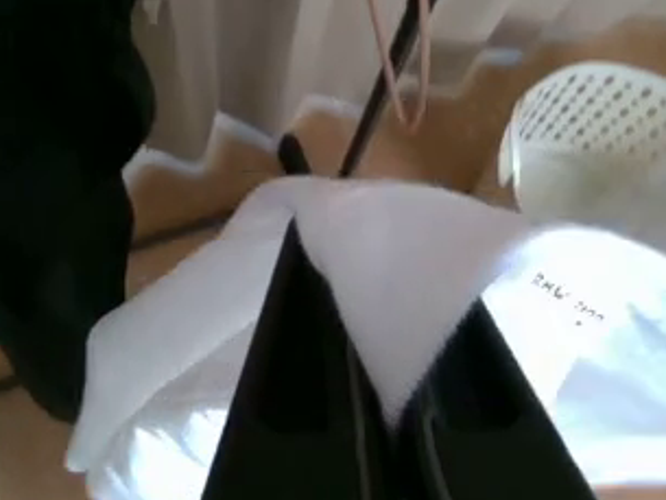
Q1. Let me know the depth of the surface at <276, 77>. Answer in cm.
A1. 114.0 centimeters

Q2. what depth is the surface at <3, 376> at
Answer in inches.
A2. 47.6 inches

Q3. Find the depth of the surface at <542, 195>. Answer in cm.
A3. 145.9 centimeters

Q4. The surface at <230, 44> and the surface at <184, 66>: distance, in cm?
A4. 13.4 centimeters

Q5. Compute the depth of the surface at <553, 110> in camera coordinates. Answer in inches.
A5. 52.7 inches

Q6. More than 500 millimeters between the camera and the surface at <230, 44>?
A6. Yes

